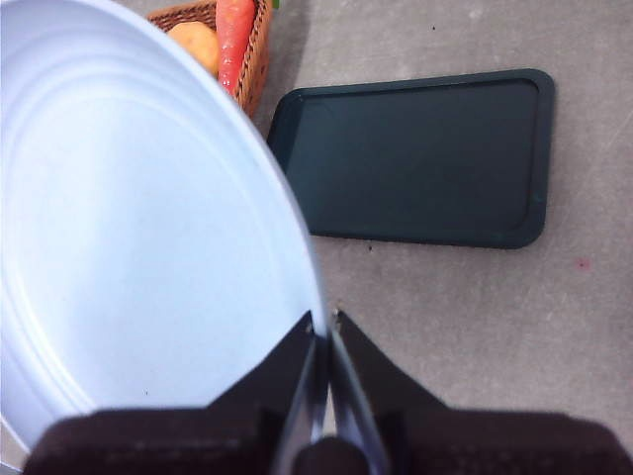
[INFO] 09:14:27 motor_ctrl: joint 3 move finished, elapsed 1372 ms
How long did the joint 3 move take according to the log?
The joint 3 move took 1372 ms.
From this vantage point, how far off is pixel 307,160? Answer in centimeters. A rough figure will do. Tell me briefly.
Roughly 45 cm.
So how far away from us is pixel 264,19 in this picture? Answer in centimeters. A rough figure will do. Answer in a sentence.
That's 47 cm.
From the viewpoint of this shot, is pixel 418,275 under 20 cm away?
no
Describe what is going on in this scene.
A gripper is holding a large round plate by its rim, tilted up close to the camera. Behind it, a dark rectangular tray lies on a grey surface. A wicker basket with food-like items in it is partly visible at the top.
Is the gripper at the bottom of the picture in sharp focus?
No, it looks blurry.
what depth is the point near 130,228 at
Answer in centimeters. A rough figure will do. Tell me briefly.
Around 17 cm.
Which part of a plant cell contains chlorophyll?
The chloroplasts
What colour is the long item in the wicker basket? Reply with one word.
Red
